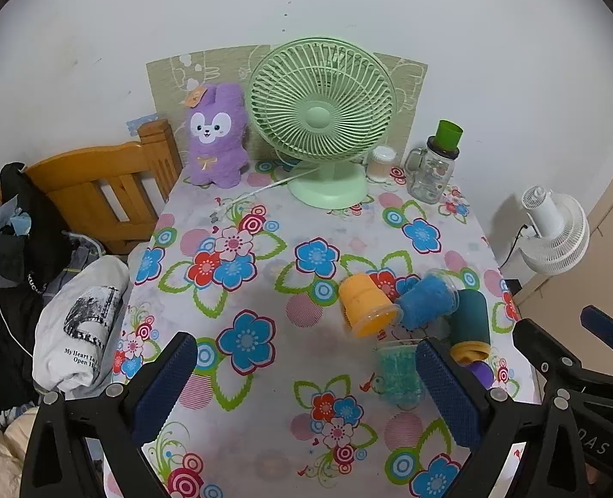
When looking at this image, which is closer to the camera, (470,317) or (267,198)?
(470,317)

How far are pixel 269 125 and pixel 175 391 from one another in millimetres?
368

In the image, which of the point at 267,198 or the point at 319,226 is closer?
the point at 319,226

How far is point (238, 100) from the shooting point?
18.18 inches

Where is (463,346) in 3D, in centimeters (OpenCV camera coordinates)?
(22.3, 13.6, 30.7)

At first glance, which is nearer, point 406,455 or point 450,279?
point 406,455

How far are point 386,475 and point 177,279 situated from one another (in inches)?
17.33

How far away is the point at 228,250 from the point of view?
0.450 metres

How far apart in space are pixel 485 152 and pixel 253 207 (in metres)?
0.651

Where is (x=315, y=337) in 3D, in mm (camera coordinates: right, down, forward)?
(13, 126, 363)

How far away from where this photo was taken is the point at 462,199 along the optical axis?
57.8cm

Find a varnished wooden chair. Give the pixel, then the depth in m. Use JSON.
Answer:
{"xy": [101, 187], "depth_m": 0.613}

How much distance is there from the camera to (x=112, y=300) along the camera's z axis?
49.6 cm

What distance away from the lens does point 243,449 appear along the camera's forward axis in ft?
0.843

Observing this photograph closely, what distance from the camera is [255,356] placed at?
34.0cm

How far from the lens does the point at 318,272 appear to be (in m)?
0.431

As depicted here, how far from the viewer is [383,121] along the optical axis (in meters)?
0.343

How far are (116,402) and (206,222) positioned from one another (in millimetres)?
465
